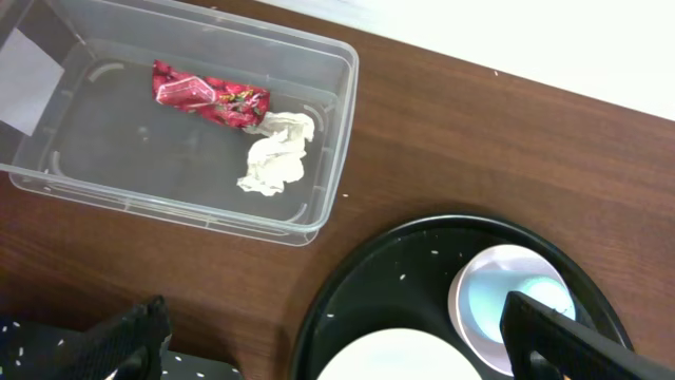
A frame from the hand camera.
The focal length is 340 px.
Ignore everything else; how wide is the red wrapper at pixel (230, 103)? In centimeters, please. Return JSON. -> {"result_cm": 4.5}
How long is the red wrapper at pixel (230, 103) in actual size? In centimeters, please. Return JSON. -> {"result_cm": 13.3}
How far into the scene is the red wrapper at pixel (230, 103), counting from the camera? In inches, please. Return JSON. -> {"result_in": 15.0}
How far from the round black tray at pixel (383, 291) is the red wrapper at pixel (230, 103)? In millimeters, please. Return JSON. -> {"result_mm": 265}
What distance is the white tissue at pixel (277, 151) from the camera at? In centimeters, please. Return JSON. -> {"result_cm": 36.4}
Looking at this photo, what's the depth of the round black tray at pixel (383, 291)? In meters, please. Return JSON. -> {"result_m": 0.364}
